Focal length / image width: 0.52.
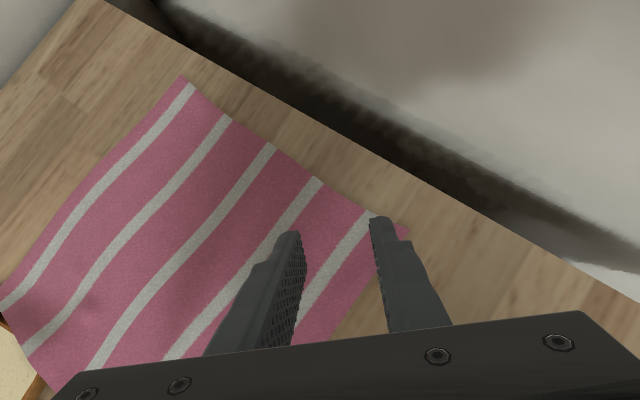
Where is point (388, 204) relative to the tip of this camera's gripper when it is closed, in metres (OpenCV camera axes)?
(0.043, -0.021, 0.076)

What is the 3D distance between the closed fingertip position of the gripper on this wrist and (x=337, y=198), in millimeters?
85

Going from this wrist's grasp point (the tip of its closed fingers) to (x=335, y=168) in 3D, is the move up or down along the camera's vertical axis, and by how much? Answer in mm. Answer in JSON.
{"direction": "up", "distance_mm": 49}

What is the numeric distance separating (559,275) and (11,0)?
514 millimetres

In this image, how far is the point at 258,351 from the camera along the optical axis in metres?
0.074

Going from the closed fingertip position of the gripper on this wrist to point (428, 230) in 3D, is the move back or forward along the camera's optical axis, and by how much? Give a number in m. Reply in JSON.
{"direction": "forward", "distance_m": 0.067}

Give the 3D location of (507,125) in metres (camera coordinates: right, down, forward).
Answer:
(0.123, -0.049, 0.225)

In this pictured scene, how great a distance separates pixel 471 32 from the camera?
6.93 inches

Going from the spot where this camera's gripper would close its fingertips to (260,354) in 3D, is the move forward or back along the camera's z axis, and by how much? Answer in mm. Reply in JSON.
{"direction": "back", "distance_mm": 111}

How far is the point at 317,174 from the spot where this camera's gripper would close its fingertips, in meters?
0.101

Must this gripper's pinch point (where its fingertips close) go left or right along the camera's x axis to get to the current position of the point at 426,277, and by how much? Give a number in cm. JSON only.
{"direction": "right", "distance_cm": 2.5}

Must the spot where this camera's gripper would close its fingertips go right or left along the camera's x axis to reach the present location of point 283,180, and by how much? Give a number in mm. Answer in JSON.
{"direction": "left", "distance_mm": 39}

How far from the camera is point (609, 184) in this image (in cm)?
21.6

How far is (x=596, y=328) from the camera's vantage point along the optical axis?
61 millimetres

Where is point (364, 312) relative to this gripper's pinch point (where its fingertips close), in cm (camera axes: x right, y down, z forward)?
(2.3, 5.7, 6.1)

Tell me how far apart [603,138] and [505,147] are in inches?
2.59

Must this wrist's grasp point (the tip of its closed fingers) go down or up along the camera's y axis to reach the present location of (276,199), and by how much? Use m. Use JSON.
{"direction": "up", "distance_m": 0.024}

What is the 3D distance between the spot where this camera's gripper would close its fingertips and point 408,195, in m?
0.098

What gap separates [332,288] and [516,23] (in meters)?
0.191

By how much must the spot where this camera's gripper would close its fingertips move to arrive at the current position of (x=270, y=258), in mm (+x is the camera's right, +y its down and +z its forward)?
(-31, 2, -34)
